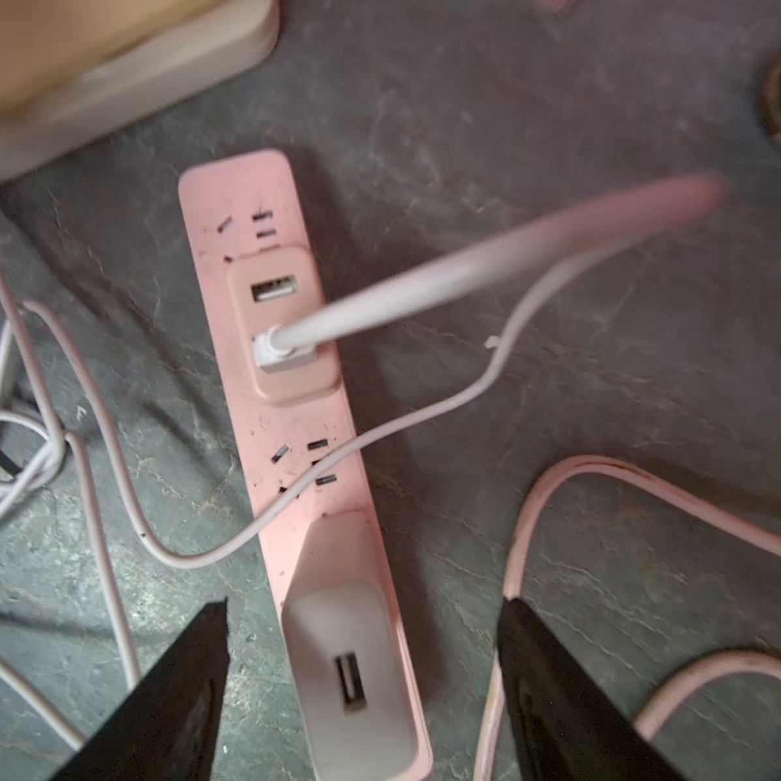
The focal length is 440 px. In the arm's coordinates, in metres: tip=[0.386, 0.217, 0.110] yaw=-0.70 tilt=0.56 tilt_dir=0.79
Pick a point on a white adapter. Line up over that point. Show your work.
White adapter: pixel (342, 676)
Where the gripper would land: (357, 613)
Error right in the image ≈ -0.003 m
Error up in the image ≈ -0.015 m
Image right, in the arm's axes = (cos(yaw), sin(yaw)) = (cos(-0.70), sin(-0.70)) = (0.765, -0.644)
Image up, in the arm's axes = (-sin(yaw), cos(yaw)) = (0.644, 0.765)
Move = error right * image right + error up * image up = -0.003 * (0.765, -0.644) + (-0.015) * (0.644, 0.765) = (-0.012, -0.010) m
Target = tip + move = (0.386, 0.217) + (-0.012, -0.010) = (0.374, 0.207) m
Distance to move = sqrt((-0.012)^2 + (-0.010)^2) = 0.016 m
Lined up already (within 0.02 m)? 0.016 < 0.02, so yes
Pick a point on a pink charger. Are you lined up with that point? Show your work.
Pink charger: pixel (301, 381)
Where the gripper would land: (357, 613)
Error right in the image ≈ -0.015 m
Error up in the image ≈ 0.052 m
Image right, in the arm's axes = (cos(yaw), sin(yaw)) = (cos(-0.70), sin(-0.70)) = (0.765, -0.644)
Image up, in the arm's axes = (-sin(yaw), cos(yaw)) = (0.644, 0.765)
Move = error right * image right + error up * image up = -0.015 * (0.765, -0.644) + 0.052 * (0.644, 0.765) = (0.022, 0.049) m
Target = tip + move = (0.386, 0.217) + (0.022, 0.049) = (0.408, 0.266) m
Distance to move = sqrt(0.022^2 + 0.049^2) = 0.054 m
Lined up (within 0.02 m)? 0.054 >= 0.02, so no
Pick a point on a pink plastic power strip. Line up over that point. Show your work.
Pink plastic power strip: pixel (254, 196)
Where the gripper would land: (357, 613)
Error right in the image ≈ -0.038 m
Error up in the image ≈ 0.124 m
Image right, in the arm's axes = (cos(yaw), sin(yaw)) = (cos(-0.70), sin(-0.70)) = (0.765, -0.644)
Image up, in the arm's axes = (-sin(yaw), cos(yaw)) = (0.644, 0.765)
Move = error right * image right + error up * image up = -0.038 * (0.765, -0.644) + 0.124 * (0.644, 0.765) = (0.051, 0.119) m
Target = tip + move = (0.386, 0.217) + (0.051, 0.119) = (0.437, 0.336) m
Distance to move = sqrt(0.051^2 + 0.119^2) = 0.129 m
Lined up already (within 0.02 m)? 0.129 >= 0.02, so no
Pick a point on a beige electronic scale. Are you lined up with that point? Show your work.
Beige electronic scale: pixel (145, 75)
Where the gripper would land: (357, 613)
Error right in the image ≈ -0.084 m
Error up in the image ≈ 0.173 m
Image right, in the arm's axes = (cos(yaw), sin(yaw)) = (cos(-0.70), sin(-0.70)) = (0.765, -0.644)
Image up, in the arm's axes = (-sin(yaw), cos(yaw)) = (0.644, 0.765)
Move = error right * image right + error up * image up = -0.084 * (0.765, -0.644) + 0.173 * (0.644, 0.765) = (0.047, 0.186) m
Target = tip + move = (0.386, 0.217) + (0.047, 0.186) = (0.433, 0.403) m
Distance to move = sqrt(0.047^2 + 0.186^2) = 0.192 m
Lined up (within 0.02 m)? 0.192 >= 0.02, so no
